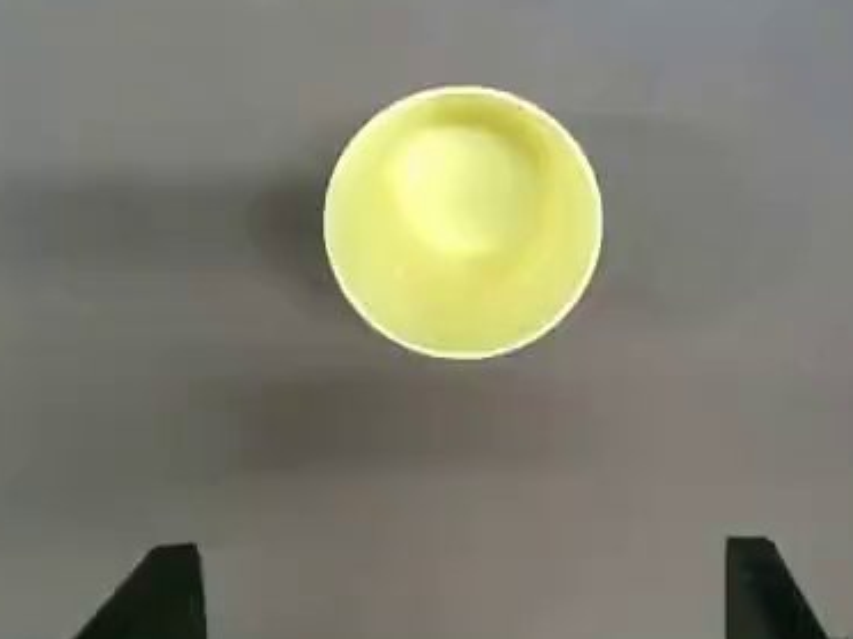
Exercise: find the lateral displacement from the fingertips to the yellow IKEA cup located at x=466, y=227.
Just about 0.012 meters left.

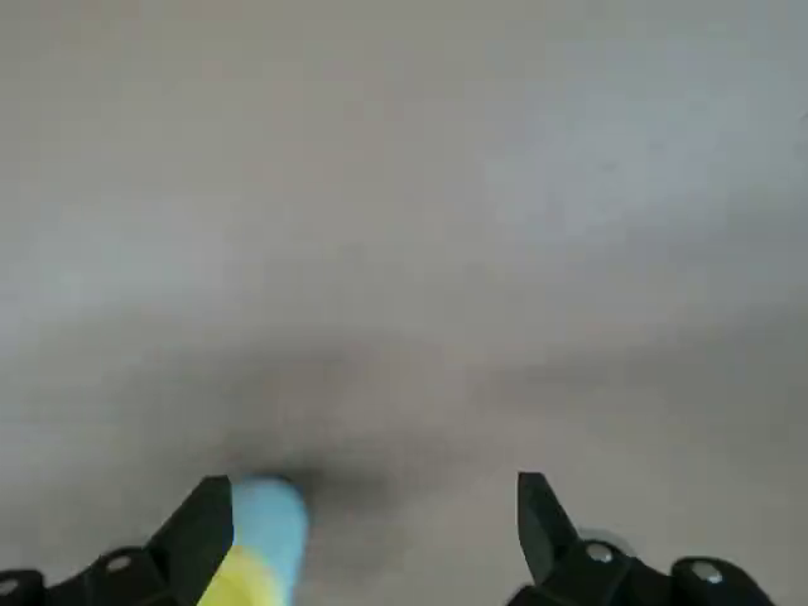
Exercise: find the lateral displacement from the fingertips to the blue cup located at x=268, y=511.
Just about 0.073 meters left.

